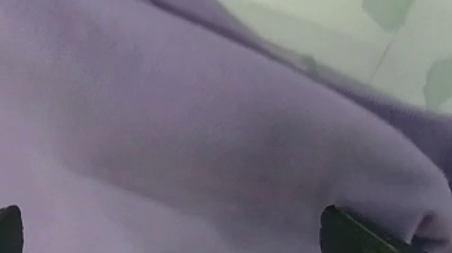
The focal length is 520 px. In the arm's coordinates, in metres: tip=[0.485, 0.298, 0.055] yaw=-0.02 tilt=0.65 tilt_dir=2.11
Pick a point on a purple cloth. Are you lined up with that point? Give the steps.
Purple cloth: at (8, 47)
Spot straight below the gripper: (188, 196)
Offset right in the image ≈ -0.056 m
Offset up in the image ≈ 0.045 m
Image right, in the arm's axes = (cos(yaw), sin(yaw)) = (cos(-0.02), sin(-0.02)) = (1.000, -0.020)
Image up, in the arm's axes = (-sin(yaw), cos(yaw)) = (0.020, 1.000)
Move = offset right · image right + offset up · image up = -0.056 · (1.000, -0.020) + 0.045 · (0.020, 1.000) = (-0.055, 0.046) m
New position = tip + move = (0.485, 0.298) + (-0.055, 0.046) = (0.430, 0.344) m
Distance to move = √((-0.055)² + 0.046²) = 0.072 m
Lined up (within 0.02 m)? 0.072 ≥ 0.02, so no
